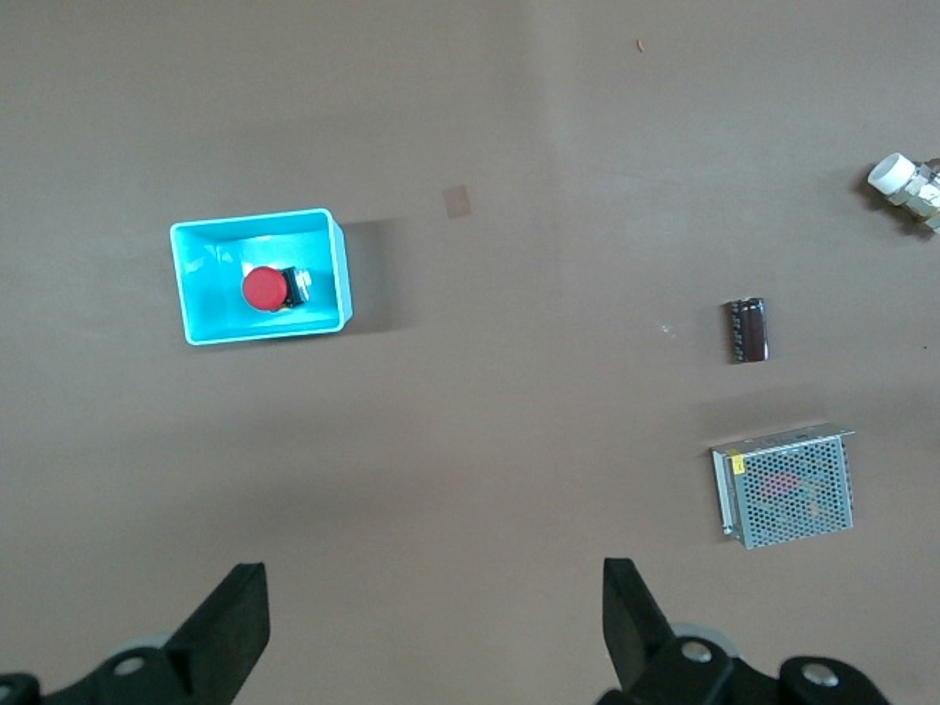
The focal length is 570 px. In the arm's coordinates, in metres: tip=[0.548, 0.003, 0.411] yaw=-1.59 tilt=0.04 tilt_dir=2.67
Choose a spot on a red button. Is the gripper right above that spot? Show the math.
Red button: pixel (266, 285)
Going straight down, the gripper lands at: (472, 368)
Error right in the picture ≈ -0.177 m
Error up in the picture ≈ 0.088 m
Picture right, in the arm's axes = (cos(yaw), sin(yaw)) = (cos(-1.59), sin(-1.59)) = (-0.019, -1.000)
Picture up, in the arm's axes = (-sin(yaw), cos(yaw)) = (1.000, -0.019)
Move = error right * picture right + error up * picture up = -0.177 * (-0.019, -1.000) + 0.088 * (1.000, -0.019) = (0.091, 0.175) m
Target = tip + move = (0.548, 0.003) + (0.091, 0.175) = (0.639, 0.178) m
Length of the move = sqrt(0.091^2 + 0.175^2) = 0.197 m
Lined up (within 0.02 m)? 0.197 >= 0.02, so no
